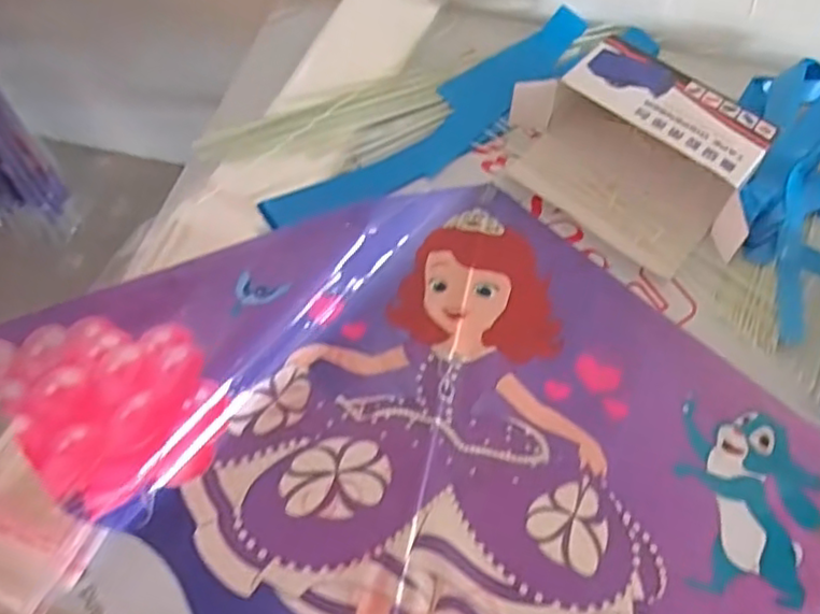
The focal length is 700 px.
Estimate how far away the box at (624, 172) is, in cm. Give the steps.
Endpoints: (551, 110), (747, 233)
True size ≈ 24.0 cm
Size in the image = √((747 − 551)² + (233 − 110)²) = 231 px
Distance from the camera = focal length × true size ÷ size in the image = 700 × 24.0 ÷ 231 = 72.7 cm
